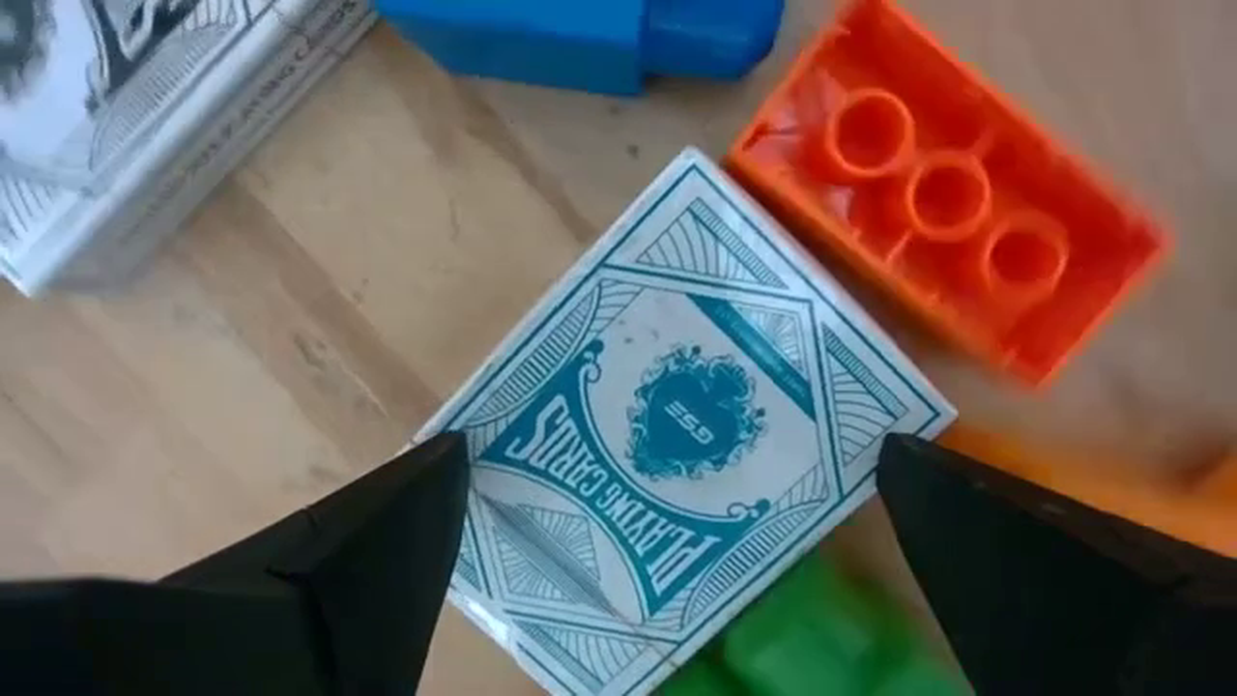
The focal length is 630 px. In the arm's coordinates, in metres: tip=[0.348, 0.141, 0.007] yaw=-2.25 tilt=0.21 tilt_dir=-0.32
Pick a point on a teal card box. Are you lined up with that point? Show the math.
Teal card box: pixel (689, 435)
Going straight down, the gripper lands at: (683, 458)
Gap right in the image ≈ 0.001 m
Gap up in the image ≈ 0.005 m
Image right, in the arm's axes = (cos(yaw), sin(yaw)) = (cos(-2.25), sin(-2.25)) = (-0.628, -0.778)
Image up, in the arm's axes = (-sin(yaw), cos(yaw)) = (0.778, -0.628)
Move = gap right * image right + gap up * image up = 0.001 * (-0.628, -0.778) + 0.005 * (0.778, -0.628) = (0.003, -0.004) m
Goal = tip + move = (0.348, 0.141) + (0.003, -0.004) = (0.351, 0.137) m
Distance to move = sqrt(0.003^2 + (-0.004)^2) = 0.005 m
Lined up (within 0.02 m)? 0.005 < 0.02, so yes
